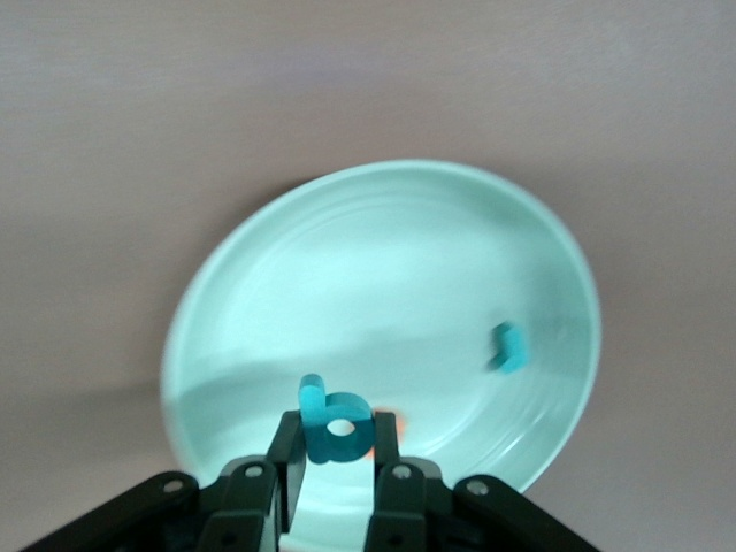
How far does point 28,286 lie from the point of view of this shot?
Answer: 18.3 cm
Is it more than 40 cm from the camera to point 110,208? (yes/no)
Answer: No
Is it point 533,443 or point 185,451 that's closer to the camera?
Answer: Point 185,451
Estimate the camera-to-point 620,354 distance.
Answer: 25.3 cm
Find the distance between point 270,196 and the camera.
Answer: 19.1 cm
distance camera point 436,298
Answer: 21.5 cm
